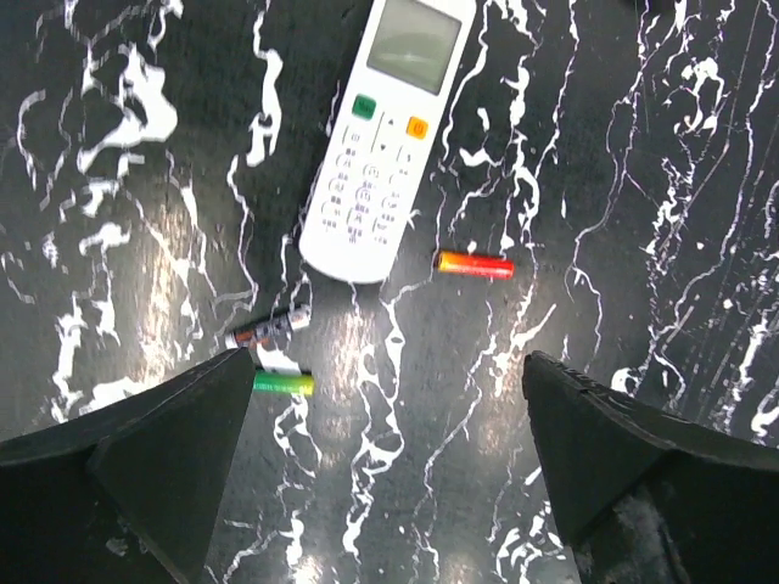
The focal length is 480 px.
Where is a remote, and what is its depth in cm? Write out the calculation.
Location: (396, 94)
Edges: (337, 117), (430, 148)
Size in the image = √((430 − 337)² + (148 − 117)²) = 98 px
True size ≈ 4.6 cm
Depth = focal length × true size / size in the image = 480 × 4.6 / 98 = 22.5 cm
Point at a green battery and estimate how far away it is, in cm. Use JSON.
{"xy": [265, 382], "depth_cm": 24.2}
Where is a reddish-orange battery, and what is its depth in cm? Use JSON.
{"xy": [453, 262], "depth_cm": 25.2}
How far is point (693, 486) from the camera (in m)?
0.066
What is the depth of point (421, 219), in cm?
25.2
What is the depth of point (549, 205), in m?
0.268
